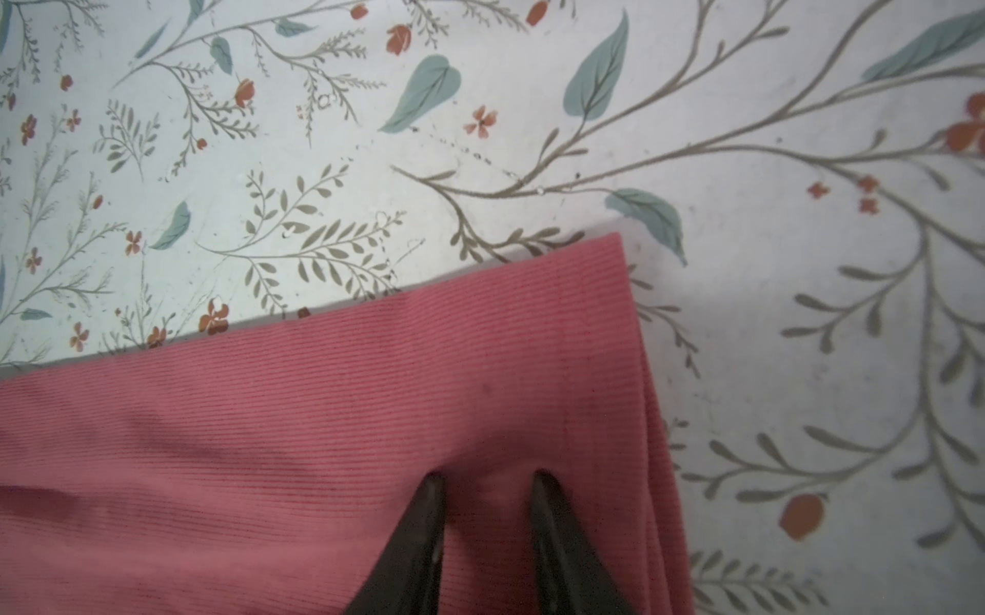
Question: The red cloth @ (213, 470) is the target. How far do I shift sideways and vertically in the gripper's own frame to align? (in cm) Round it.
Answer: In gripper coordinates, pointing the fingers straight at the red cloth @ (213, 470) calls for a shift of 10 cm to the left and 2 cm down.

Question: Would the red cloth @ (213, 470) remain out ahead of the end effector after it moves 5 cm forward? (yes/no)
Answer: No.

